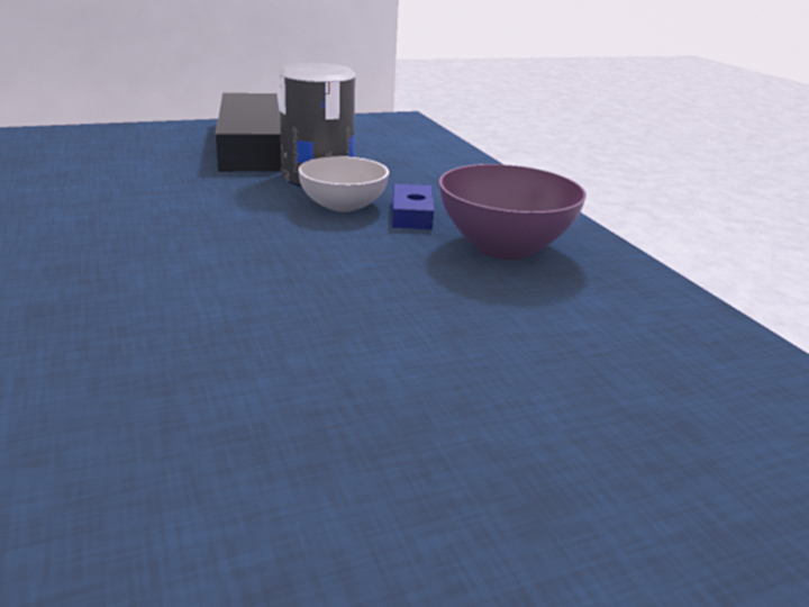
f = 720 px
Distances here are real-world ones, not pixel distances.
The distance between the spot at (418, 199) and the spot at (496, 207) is 7.6 cm.
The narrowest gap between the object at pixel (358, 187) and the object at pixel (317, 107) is 0.5 cm.
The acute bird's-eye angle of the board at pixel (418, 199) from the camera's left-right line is 90 deg.
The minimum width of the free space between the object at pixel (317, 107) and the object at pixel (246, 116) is 0.4 cm.
